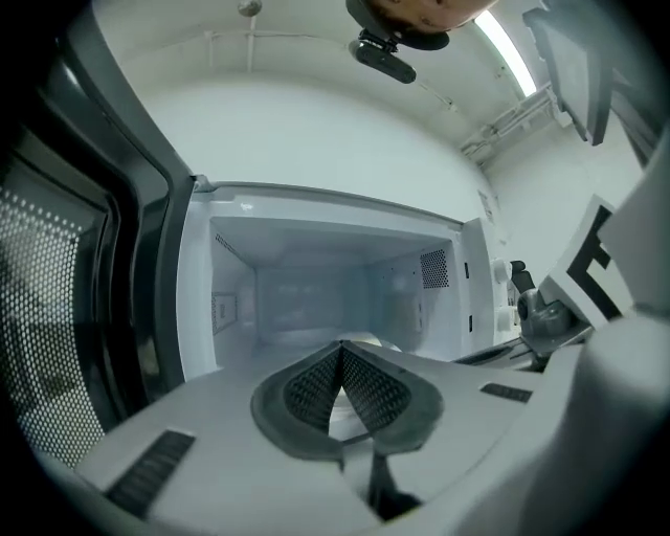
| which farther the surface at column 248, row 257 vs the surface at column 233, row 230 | The surface at column 248, row 257. |
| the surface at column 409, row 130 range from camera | 132 cm. |
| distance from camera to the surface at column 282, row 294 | 36 cm. |
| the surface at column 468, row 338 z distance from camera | 18 cm. |
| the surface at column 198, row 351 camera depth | 9 cm. |
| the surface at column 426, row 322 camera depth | 23 cm. |
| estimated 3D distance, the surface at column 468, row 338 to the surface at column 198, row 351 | 31 cm. |
